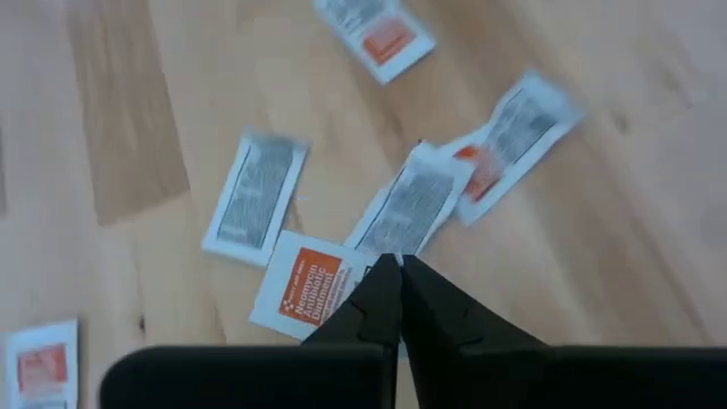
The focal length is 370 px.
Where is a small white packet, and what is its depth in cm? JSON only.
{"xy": [316, 272], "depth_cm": 14.9}
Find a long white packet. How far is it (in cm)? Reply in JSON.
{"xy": [412, 206], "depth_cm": 15.0}
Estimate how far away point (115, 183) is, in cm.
17.2
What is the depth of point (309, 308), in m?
0.146
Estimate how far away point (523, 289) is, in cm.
13.8
